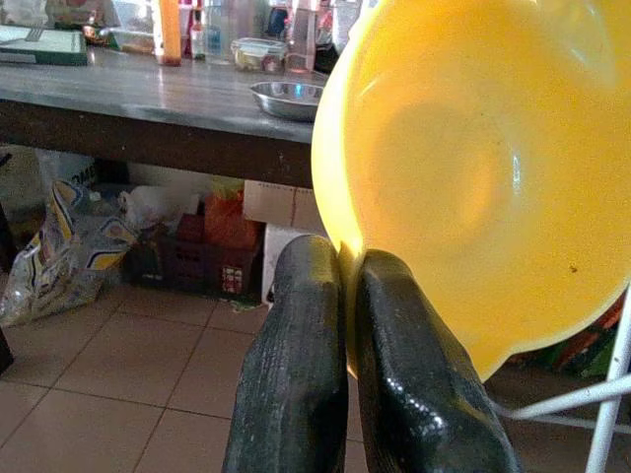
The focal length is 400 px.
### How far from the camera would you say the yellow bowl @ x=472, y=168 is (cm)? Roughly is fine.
About 16 centimetres

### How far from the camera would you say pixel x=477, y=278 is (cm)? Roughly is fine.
About 15 centimetres

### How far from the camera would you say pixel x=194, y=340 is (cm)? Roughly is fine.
About 109 centimetres

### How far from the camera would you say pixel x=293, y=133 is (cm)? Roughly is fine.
About 51 centimetres

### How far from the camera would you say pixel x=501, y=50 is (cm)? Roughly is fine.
About 15 centimetres

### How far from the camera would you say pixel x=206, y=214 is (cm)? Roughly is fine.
About 115 centimetres

